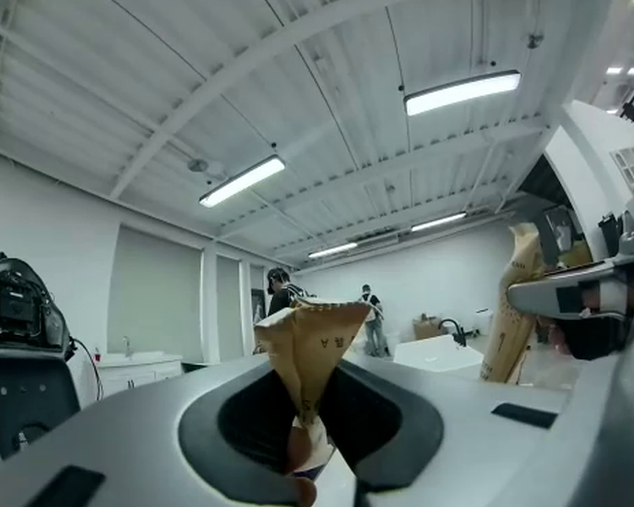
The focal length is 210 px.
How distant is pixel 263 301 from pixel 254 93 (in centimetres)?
409.5

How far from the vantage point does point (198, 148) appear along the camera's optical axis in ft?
5.827

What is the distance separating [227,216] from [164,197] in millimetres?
1017

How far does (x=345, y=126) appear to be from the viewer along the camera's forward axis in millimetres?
1855

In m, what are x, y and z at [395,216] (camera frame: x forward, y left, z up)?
(3.857, -1.534, 0.715)

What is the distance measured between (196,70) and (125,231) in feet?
7.272

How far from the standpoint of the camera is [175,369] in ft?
6.240

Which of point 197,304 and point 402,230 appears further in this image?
point 402,230

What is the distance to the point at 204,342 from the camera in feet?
9.492

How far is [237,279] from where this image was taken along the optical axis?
13.098 ft

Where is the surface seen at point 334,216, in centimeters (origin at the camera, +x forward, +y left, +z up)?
(372.2, -31.3, 67.5)

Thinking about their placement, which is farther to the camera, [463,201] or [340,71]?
[463,201]

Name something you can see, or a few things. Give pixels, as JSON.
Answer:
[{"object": "white ribbed ceiling", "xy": [149, 62]}]

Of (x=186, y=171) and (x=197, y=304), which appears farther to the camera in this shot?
(x=197, y=304)

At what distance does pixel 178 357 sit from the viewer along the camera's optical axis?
1.999 m

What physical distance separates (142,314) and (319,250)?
3.494 m

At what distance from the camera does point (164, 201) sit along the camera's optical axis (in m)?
2.423

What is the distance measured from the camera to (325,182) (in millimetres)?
2703
